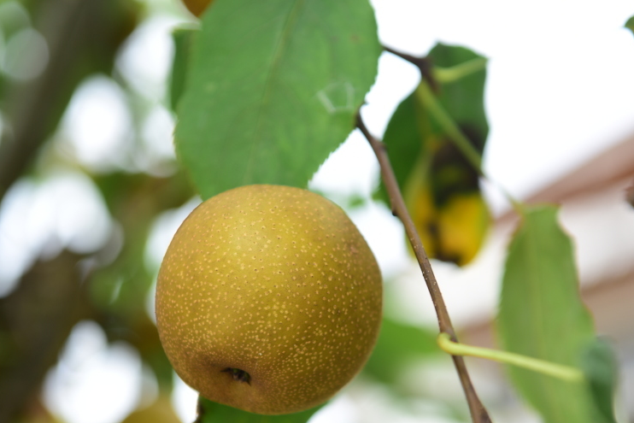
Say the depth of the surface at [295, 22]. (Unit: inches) That's 14.5 in.
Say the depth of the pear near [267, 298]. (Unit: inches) That's 12.3 in.
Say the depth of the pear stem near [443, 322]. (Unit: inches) That's 12.6 in.
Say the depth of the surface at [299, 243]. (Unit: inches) That's 12.6 in.
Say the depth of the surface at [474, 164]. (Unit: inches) That's 18.3 in.
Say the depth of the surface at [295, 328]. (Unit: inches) That's 12.4 in.
